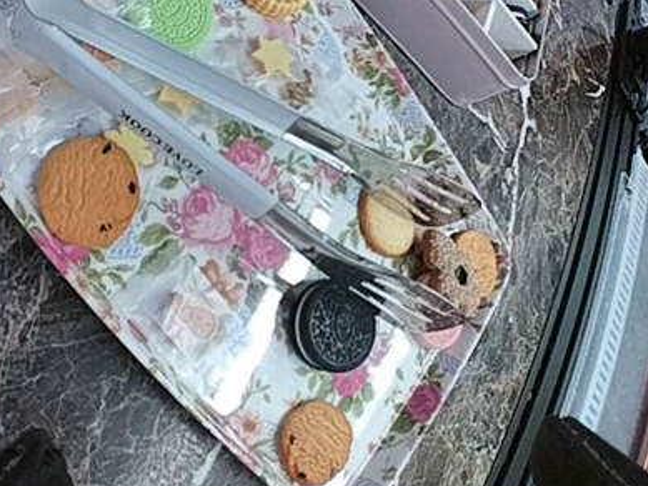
**Going by the photo, to move the lid at (332, 317) to where the tray at (184, 290) is, would you go right or left?**
left

**Would the gripper's fingertips be past the lid at (332, 317) after a 360 mm push forward? Yes or no?**
yes

